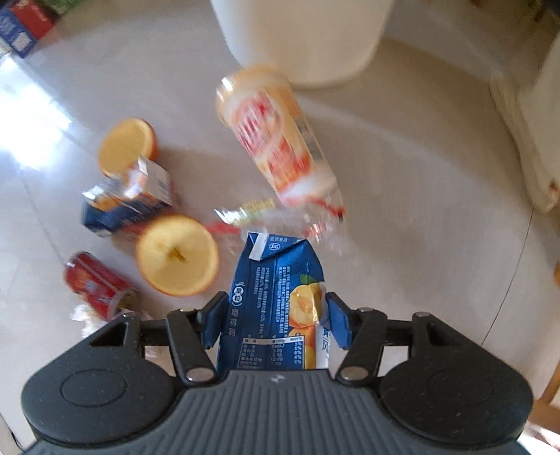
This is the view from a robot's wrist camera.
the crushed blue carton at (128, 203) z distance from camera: 10 in
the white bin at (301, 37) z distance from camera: 9 in
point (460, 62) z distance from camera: 13 in
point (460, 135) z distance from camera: 12 in
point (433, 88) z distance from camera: 13 in
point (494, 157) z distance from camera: 11 in
